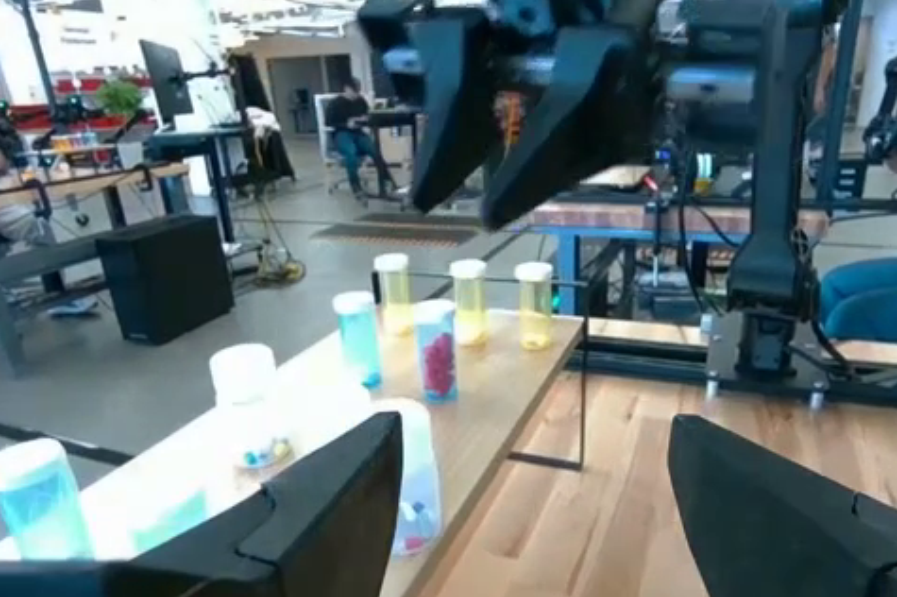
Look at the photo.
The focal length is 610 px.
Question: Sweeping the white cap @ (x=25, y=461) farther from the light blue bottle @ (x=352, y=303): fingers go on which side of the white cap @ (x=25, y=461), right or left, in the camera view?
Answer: right

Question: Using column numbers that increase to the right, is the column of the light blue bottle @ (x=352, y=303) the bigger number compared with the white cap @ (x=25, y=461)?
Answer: yes

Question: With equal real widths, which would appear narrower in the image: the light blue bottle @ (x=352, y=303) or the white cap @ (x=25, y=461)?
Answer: the light blue bottle

